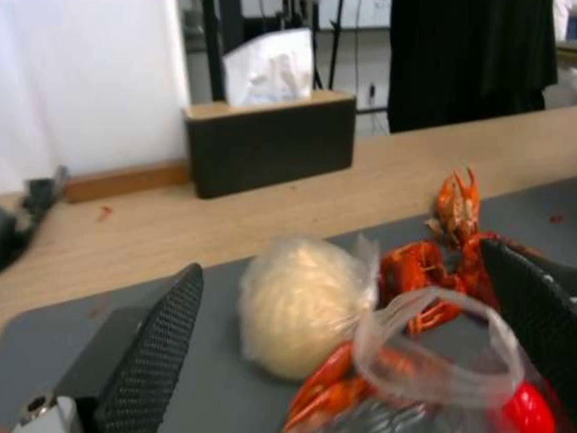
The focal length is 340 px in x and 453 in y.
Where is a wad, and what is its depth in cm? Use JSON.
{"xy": [297, 313], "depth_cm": 21.5}
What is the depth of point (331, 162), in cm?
49.7
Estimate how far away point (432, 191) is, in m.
0.42
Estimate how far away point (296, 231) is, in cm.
36.8
